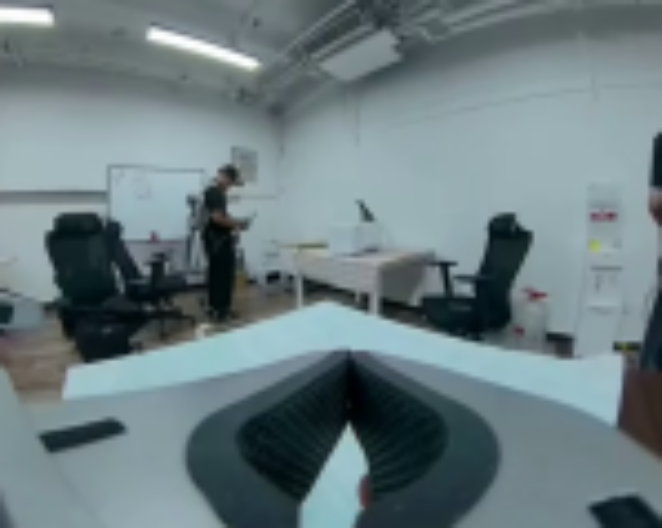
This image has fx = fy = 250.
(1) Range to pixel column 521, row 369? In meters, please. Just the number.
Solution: 0.44
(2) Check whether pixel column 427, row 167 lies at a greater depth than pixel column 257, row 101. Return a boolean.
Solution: False
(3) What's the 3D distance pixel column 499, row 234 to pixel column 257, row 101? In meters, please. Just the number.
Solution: 4.10
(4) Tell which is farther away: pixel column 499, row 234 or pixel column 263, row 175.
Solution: pixel column 263, row 175
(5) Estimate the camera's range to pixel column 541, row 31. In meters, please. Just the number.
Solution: 1.26
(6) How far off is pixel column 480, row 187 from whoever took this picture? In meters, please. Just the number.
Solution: 2.04
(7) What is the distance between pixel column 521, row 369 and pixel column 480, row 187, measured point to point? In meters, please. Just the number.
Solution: 2.09
